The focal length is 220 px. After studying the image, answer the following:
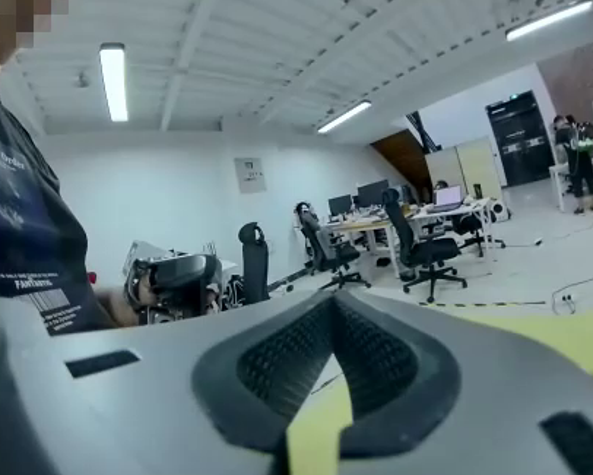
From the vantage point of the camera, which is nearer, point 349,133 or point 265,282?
point 265,282

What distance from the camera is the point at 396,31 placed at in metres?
1.631

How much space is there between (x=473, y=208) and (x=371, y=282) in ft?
5.019

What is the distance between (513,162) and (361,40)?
7.579 m

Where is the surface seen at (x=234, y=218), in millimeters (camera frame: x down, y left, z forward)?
(-268, 939, 3353)

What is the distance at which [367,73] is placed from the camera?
8.365 feet

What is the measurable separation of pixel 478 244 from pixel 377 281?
1408 millimetres

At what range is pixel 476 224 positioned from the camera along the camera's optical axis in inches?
88.95

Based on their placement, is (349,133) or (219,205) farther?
(349,133)

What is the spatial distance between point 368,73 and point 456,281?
3016 millimetres

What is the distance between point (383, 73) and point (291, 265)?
3.450 meters

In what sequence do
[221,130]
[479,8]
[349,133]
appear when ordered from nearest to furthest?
[479,8]
[221,130]
[349,133]

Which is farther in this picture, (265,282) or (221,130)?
(221,130)

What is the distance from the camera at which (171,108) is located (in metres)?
2.311

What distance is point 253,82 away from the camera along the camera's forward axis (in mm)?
2425

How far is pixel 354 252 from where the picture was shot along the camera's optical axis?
103.92 inches

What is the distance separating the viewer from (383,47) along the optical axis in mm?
1938

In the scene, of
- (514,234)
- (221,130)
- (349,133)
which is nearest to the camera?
(514,234)

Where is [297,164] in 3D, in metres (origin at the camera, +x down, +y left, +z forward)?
(-1.359, 0.008, 4.007)

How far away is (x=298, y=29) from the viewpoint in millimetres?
1582

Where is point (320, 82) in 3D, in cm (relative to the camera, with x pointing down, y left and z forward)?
(-222.4, -29.3, 268.9)

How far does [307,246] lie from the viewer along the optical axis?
404.2 cm

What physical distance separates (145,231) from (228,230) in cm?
113.6
